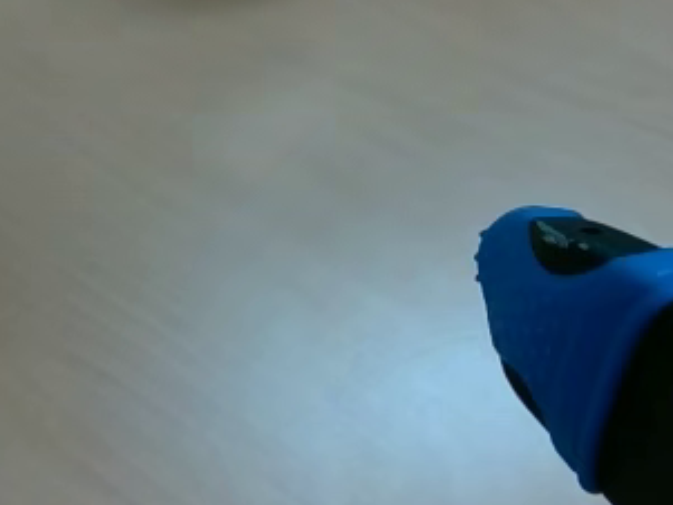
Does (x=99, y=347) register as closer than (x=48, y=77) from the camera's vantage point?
Yes

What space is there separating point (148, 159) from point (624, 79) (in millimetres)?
217

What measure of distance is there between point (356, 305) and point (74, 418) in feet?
0.356

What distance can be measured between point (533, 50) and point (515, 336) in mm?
314

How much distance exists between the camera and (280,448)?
29.6cm

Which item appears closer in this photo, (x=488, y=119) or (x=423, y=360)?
(x=423, y=360)

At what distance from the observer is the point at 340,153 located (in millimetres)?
352

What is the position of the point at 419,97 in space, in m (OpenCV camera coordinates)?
(0.034, -0.065, 0.373)

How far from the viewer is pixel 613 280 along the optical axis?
3.71 inches

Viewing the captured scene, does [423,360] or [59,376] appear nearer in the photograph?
[59,376]

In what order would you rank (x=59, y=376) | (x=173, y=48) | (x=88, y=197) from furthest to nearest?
(x=173, y=48) > (x=88, y=197) > (x=59, y=376)

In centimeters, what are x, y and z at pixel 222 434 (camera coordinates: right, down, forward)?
(-3.8, 6.1, 29.2)

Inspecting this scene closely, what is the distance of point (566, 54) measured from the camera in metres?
0.404

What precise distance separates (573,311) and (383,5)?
313 millimetres

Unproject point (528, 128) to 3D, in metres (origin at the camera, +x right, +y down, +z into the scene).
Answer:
(0.079, -0.052, 0.380)

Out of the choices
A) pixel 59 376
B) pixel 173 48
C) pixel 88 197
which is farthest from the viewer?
pixel 173 48

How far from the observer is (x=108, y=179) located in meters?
0.321

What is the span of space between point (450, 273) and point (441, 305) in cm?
1.4

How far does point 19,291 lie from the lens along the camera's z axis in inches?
11.57

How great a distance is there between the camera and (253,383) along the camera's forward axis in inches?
11.92

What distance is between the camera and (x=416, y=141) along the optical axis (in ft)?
1.192

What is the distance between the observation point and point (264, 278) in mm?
320

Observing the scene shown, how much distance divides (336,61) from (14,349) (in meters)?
0.179
